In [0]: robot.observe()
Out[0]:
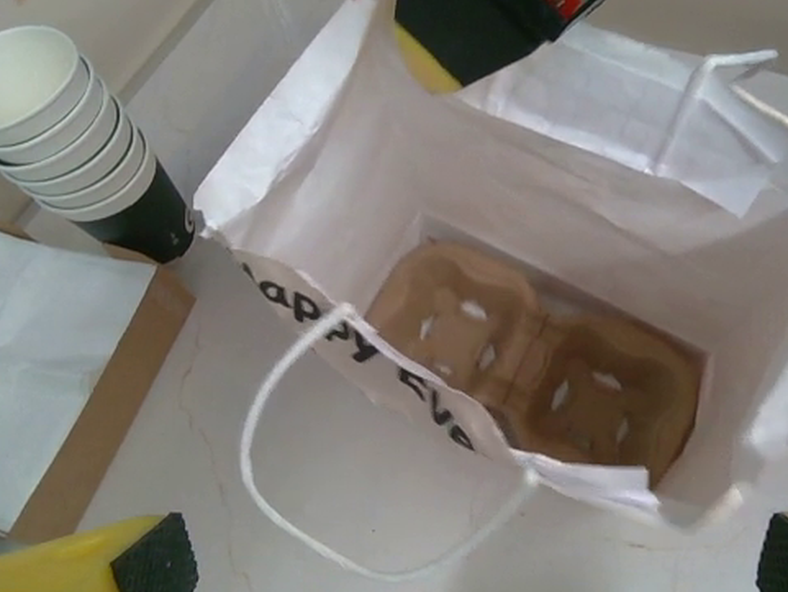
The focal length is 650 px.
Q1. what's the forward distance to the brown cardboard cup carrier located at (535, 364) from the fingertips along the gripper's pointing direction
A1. 27.2 cm

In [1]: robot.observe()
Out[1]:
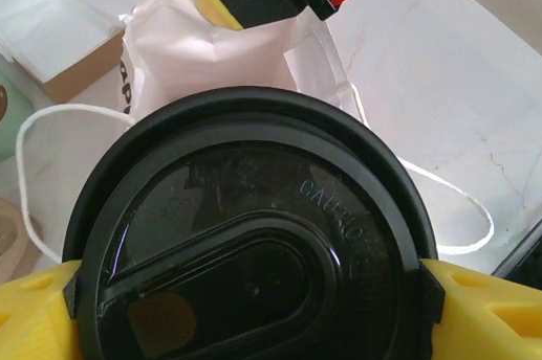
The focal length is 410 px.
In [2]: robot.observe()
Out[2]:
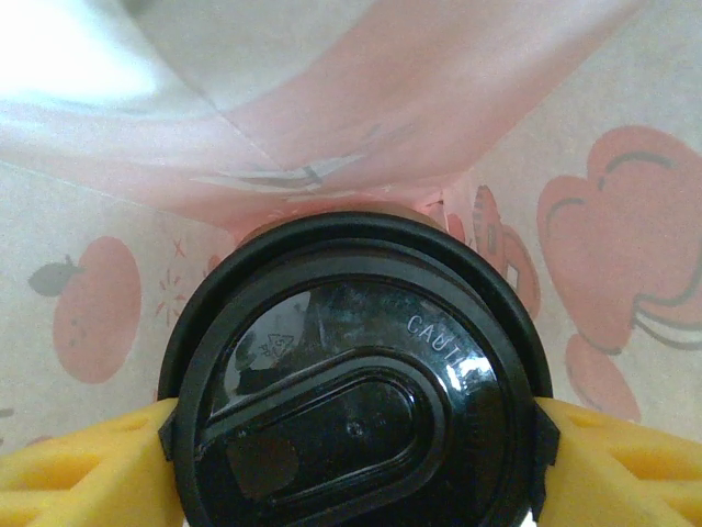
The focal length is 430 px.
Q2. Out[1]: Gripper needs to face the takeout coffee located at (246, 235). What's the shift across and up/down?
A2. left: 0.2 cm, up: 1.5 cm

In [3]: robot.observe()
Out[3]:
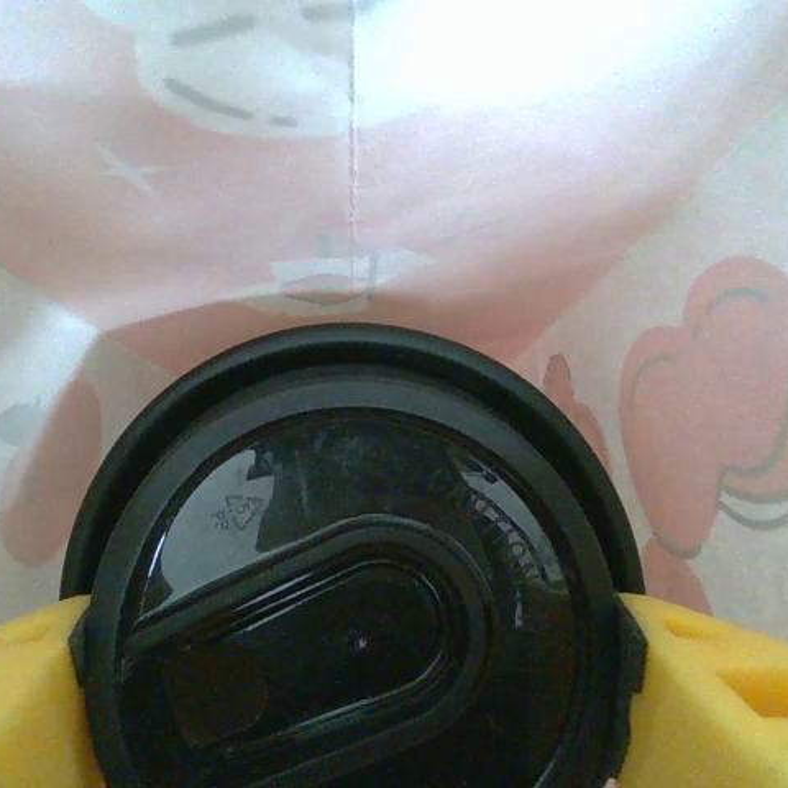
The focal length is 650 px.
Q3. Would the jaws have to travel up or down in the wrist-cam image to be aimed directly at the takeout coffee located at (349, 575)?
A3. up

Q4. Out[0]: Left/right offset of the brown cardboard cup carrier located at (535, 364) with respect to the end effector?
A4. right: 4.2 cm

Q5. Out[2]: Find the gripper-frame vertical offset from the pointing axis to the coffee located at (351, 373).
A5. up: 1.4 cm

